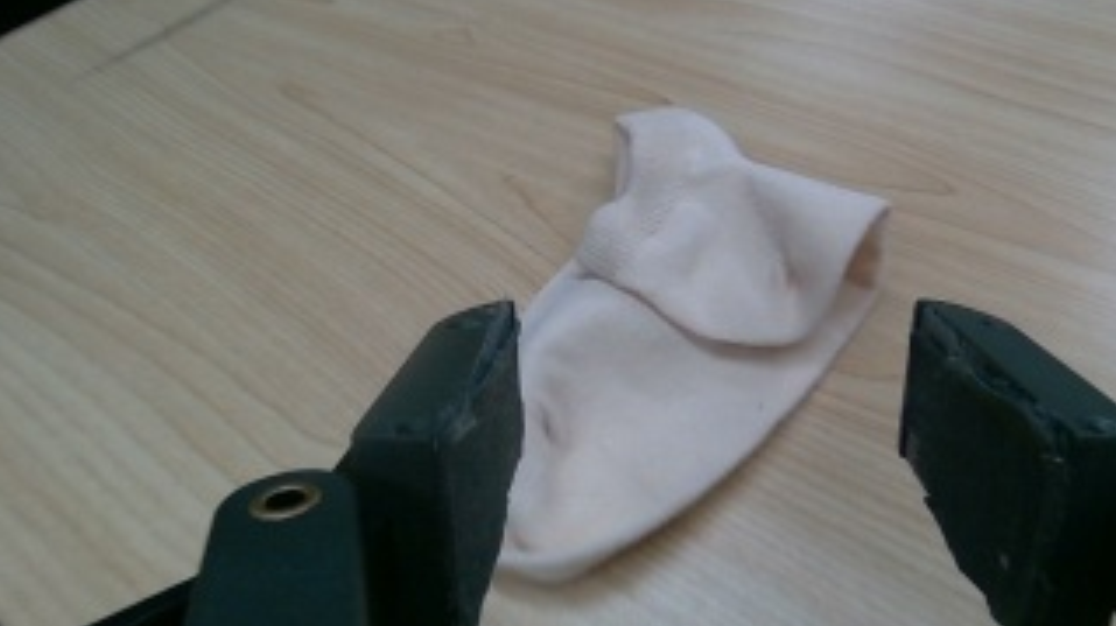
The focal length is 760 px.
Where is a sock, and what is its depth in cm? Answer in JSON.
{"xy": [687, 326], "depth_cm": 19.3}
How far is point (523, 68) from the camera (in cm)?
28.2
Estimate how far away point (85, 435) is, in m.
0.20
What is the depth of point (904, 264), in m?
0.20
